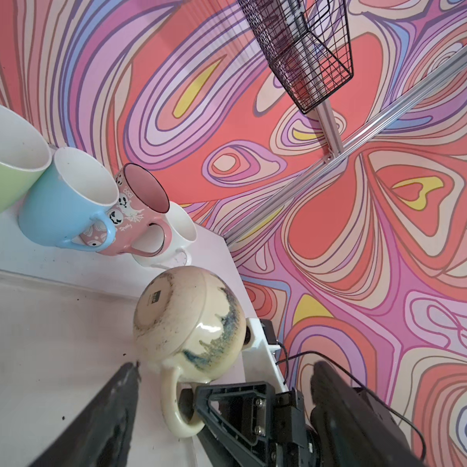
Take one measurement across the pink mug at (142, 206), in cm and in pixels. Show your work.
Real span ≈ 12.5 cm
Edges: (133, 253), (149, 172)
Span in the image = √((149 - 133)² + (253 - 172)²) = 83 px
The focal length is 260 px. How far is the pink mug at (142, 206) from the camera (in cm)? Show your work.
Depth = focal length · real span / span in the image = 260 · 12.5 / 83 = 39.2 cm
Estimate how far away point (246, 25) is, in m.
0.482
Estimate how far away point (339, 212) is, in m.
0.775
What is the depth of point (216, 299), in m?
0.236
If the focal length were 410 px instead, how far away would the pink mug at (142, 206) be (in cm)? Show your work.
Depth = focal length · real span / span in the image = 410 · 12.5 / 83 = 61.7 cm
